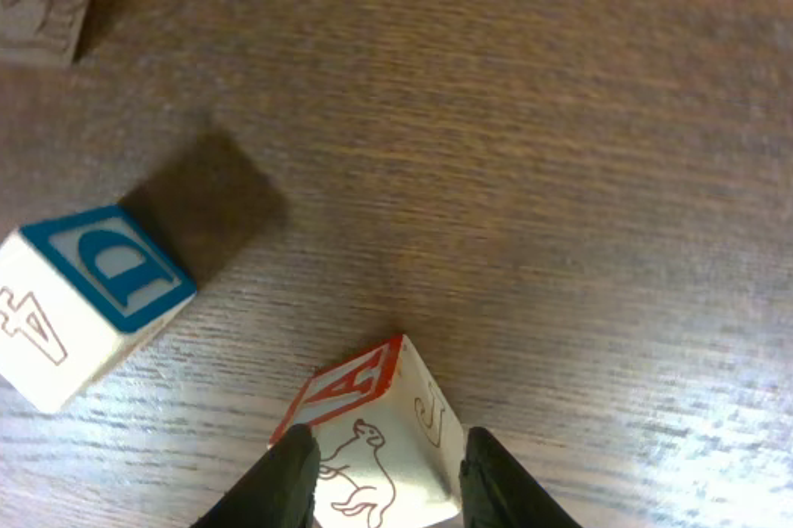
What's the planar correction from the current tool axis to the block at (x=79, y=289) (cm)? 6.1 cm left, 2.8 cm up.
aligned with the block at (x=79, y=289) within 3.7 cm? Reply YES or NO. NO
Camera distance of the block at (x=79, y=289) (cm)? Roughly 9.6 cm.
